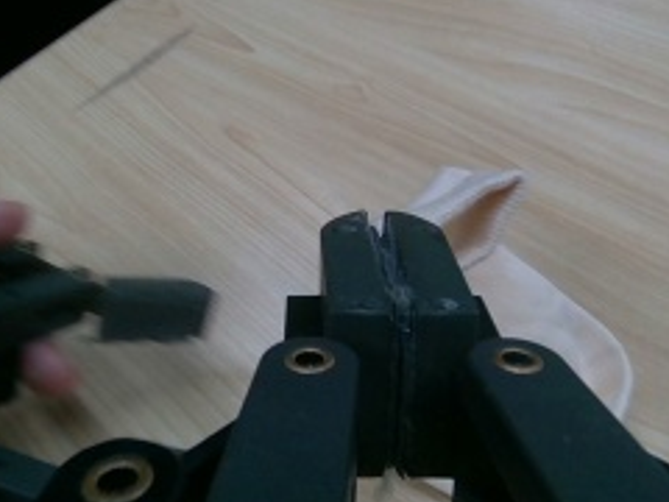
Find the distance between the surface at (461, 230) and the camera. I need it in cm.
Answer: 25.6 cm
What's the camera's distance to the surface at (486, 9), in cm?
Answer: 34.1 cm
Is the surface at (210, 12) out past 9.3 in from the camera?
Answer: yep
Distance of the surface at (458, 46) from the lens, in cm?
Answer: 32.8 cm
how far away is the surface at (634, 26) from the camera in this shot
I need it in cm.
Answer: 31.4 cm
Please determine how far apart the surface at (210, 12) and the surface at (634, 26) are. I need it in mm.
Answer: 249 mm
